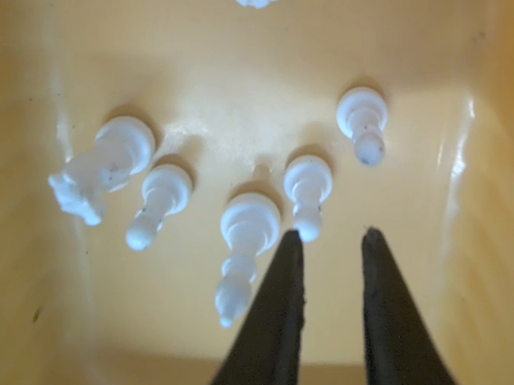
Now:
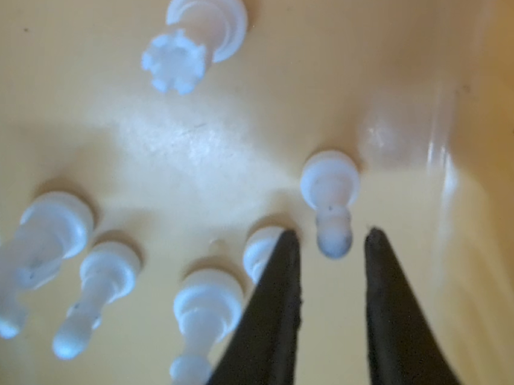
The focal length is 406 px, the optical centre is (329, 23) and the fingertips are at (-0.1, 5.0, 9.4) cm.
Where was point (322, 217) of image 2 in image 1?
[358, 134]
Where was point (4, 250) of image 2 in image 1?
[85, 157]
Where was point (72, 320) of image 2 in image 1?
[141, 220]
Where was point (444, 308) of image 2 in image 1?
[457, 240]
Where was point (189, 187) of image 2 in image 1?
[239, 116]
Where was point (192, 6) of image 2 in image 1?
out of view
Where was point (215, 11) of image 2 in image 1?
out of view
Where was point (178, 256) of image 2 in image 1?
[226, 179]
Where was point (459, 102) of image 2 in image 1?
[475, 48]
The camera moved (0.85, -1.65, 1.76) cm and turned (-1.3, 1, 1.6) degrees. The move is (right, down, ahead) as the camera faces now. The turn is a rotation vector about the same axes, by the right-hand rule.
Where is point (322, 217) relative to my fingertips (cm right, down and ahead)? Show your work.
Same point in image 1: (358, 134)
Lens distortion: small
Corrected for the turn = (358, 134) rotated by (1.3, -1, -1.6) degrees = (354, 123)
Disparity in y = 123 - 217 = -94 px
Pixels from centre = 123 - 23 = 100 px
Depth = (focal length * move down - pixels from centre * move ahead) / disparity = (406 * (-1.65) - 100 * 1.76) / (-94) = (-669.9 - 176) / (-94) = -845.9 / (-94) = 9.0 cm
Right of the camera ~ -0.1 cm
Down from the camera ~ 4.1 cm
Offset = (right, down, depth) - fingertips = (-0.1, 4.1, 9.0) - (-0.1, 5.0, 9.4) = (0.0, -0.9, -0.4) cm
Between the fingers? maybe
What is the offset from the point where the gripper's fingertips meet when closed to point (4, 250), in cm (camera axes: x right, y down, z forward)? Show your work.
Same point in image 1: (85, 157)
Lens distortion: small
Corrected for the turn = (85, 157) rotated by (1.3, -1, -1.6) degrees = (81, 155)
Disparity in y = 155 - 250 = -95 px
Pixels from centre = 155 - 23 = 132 px
Depth = (focal length * move down - pixels from centre * move ahead) / disparity = (406 * (-1.65) - 132 * 1.76) / (-95) = (-669.9 - 232.32) / (-95) = -902.22 / (-95) = 9.5 cm
Right of the camera ~ -7.6 cm
Down from the camera ~ 5.0 cm
Offset = (right, down, depth) - fingertips = (-7.6, 5.0, 9.5) - (-0.1, 5.0, 9.4) = (-7.5, 0.0, 0.1) cm
Between the fingers? no
